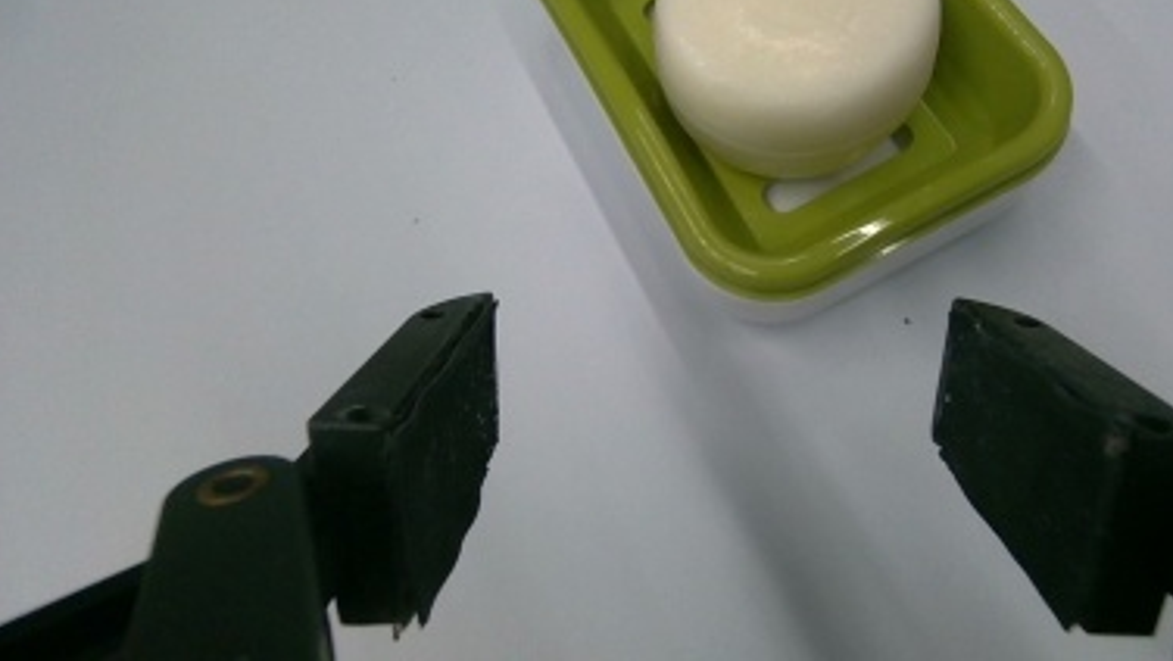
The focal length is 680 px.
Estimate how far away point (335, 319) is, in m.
0.192
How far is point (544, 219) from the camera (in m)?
0.191
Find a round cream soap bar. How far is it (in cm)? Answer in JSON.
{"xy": [797, 32], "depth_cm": 14.4}
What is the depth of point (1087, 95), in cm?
18.1
